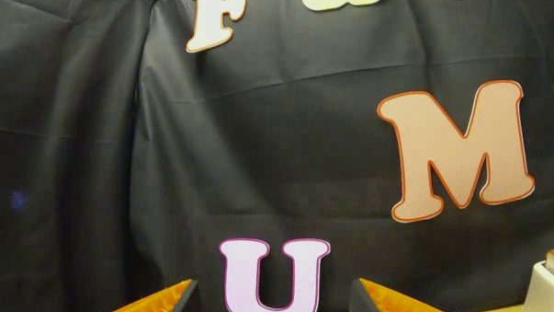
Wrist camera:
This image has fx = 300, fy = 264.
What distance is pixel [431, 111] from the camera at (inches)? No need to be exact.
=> 22
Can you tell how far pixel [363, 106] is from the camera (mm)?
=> 633
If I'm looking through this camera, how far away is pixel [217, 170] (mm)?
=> 764
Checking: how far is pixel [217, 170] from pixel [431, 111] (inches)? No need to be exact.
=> 22
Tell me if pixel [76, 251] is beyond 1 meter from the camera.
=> no
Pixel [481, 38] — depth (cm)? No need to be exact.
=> 55
